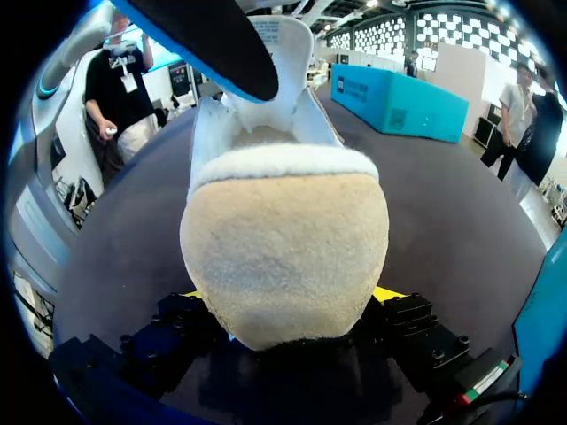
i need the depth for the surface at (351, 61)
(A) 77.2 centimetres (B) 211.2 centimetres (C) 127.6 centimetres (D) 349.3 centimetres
(D) 349.3 centimetres
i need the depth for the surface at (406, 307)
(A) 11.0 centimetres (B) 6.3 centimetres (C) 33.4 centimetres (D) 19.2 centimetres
(B) 6.3 centimetres
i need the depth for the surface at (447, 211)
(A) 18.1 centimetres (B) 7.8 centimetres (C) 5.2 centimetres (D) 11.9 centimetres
(A) 18.1 centimetres
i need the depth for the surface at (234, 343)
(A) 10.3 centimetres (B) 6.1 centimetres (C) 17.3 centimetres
(A) 10.3 centimetres
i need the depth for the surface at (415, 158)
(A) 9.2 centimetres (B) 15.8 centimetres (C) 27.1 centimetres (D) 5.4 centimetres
(C) 27.1 centimetres
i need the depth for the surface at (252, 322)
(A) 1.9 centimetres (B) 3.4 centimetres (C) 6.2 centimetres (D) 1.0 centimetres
(C) 6.2 centimetres
